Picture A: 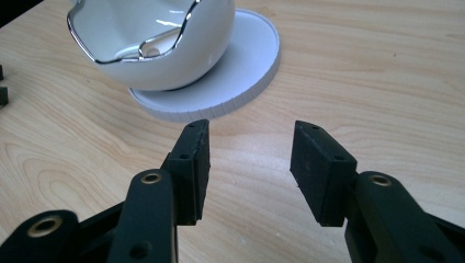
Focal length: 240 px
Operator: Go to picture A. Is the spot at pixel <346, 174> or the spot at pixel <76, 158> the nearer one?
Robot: Looks like the spot at pixel <346, 174>.
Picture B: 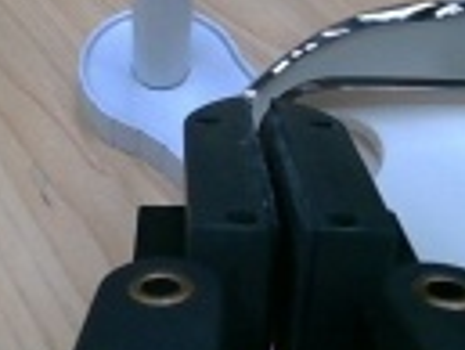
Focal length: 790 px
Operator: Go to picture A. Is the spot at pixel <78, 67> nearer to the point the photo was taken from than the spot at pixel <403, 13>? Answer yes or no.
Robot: no
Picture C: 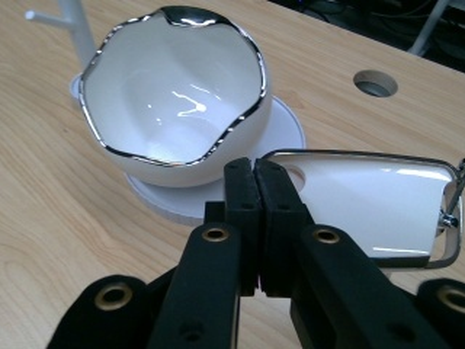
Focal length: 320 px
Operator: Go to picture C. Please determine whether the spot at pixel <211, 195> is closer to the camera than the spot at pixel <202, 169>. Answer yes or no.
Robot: no
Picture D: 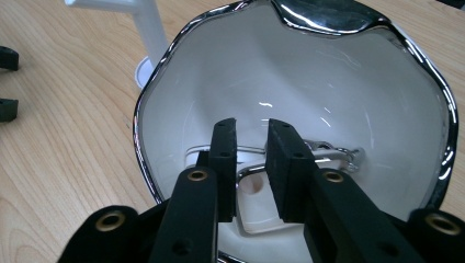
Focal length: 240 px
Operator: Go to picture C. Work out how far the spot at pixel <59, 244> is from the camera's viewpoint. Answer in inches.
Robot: 9.4in.
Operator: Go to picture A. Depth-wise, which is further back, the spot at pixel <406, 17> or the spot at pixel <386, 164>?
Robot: The spot at pixel <406, 17>.
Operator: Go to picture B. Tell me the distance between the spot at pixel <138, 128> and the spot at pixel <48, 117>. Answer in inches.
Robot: Around 1.5in.
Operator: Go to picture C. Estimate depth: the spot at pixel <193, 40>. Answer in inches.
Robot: 10.0in from the camera.
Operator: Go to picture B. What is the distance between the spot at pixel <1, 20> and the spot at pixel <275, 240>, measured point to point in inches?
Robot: Best guess: 9.8in.
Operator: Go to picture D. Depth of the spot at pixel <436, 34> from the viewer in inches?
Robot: Its depth is about 9.9in.
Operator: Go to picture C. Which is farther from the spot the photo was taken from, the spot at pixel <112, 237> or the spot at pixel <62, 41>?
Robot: It would be the spot at pixel <62, 41>.
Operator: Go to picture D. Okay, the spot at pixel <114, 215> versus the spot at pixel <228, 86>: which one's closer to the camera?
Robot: The closer one is the spot at pixel <114, 215>.
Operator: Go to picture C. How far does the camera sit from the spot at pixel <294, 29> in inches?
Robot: I'd estimate 16.9in.
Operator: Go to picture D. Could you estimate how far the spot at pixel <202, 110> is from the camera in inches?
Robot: Looks like 6.0in.
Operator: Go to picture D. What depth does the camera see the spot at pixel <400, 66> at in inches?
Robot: The spot at pixel <400, 66> sits about 3.9in away.
